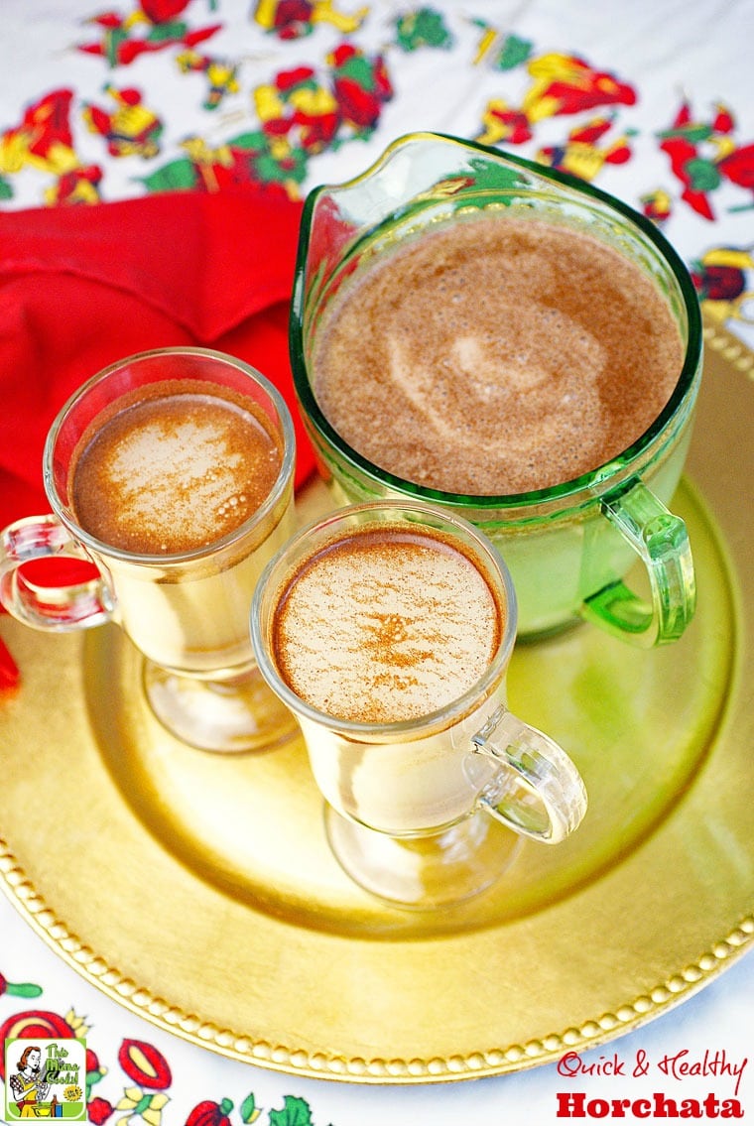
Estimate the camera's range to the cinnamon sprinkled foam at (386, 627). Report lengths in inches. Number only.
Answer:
21.6
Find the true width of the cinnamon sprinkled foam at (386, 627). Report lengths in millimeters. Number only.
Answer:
65
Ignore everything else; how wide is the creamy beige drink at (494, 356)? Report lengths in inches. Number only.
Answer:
4.7
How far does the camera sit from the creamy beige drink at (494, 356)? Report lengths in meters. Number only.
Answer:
0.615
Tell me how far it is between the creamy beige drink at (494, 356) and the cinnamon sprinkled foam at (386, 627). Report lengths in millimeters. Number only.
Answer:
113
